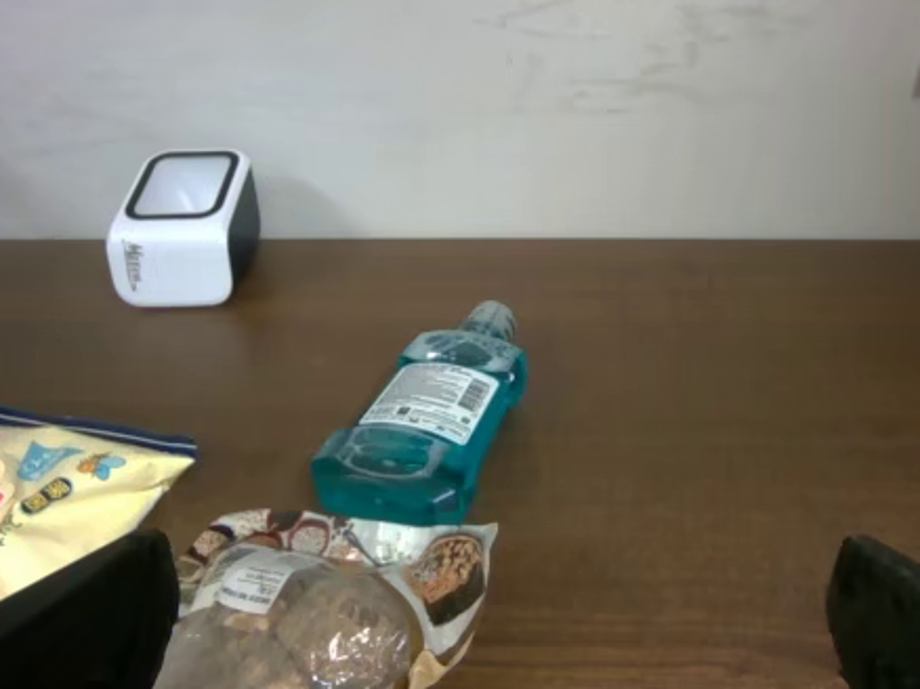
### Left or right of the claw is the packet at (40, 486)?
Hmm, left.

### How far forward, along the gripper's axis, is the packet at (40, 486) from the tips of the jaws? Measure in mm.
167 millimeters more.

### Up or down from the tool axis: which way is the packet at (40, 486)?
It's down in the gripper's frame.

